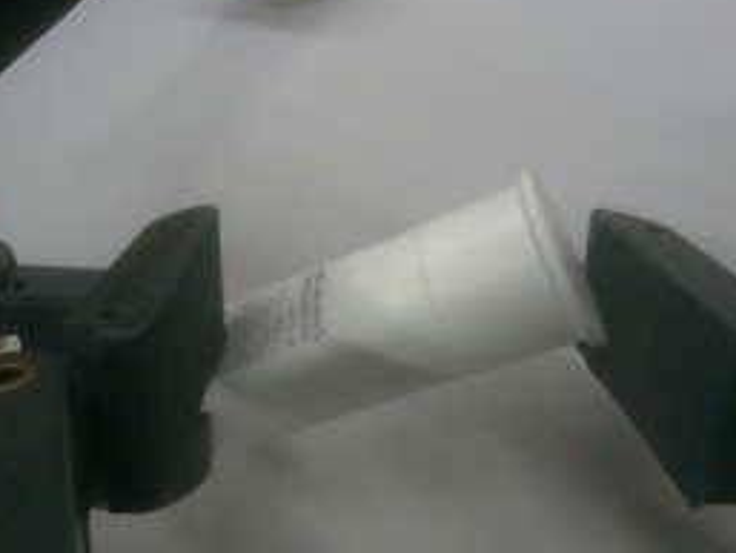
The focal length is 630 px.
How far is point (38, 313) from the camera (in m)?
0.115
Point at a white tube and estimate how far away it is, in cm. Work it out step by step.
Location: (462, 299)
Edges: (369, 248), (411, 391)
Apparent size = √((411 − 369)² + (391 − 248)²) = 149 px
True size ≈ 2.3 cm
Distance from the camera = focal length × true size / apparent size = 630 × 2.3 / 149 = 9.7 cm
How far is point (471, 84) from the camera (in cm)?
18.7
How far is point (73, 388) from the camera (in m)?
0.066
